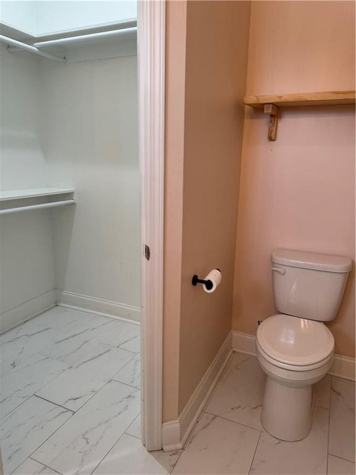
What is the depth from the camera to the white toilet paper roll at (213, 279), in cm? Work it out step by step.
Edge pixels: (219, 269), (205, 291)
Actual span parallel to the image plane ≈ 11.2 cm
Span in the image = sqrt((219 - 205)^2 + (291 - 269)^2) = 26 px
Focal length ≈ 330 px
Distance = focal length * actual span / span in the image = 330 * 11.2 / 26 = 142.2 cm
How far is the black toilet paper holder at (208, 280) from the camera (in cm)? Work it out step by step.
Edge pixels: (191, 280), (221, 280)
Actual span parallel to the image plane ≈ 12.6 cm
Span in the image = 221 - 191 = 30 px
Distance = focal length * actual span / span in the image = 330 * 12.6 / 30 = 138.6 cm
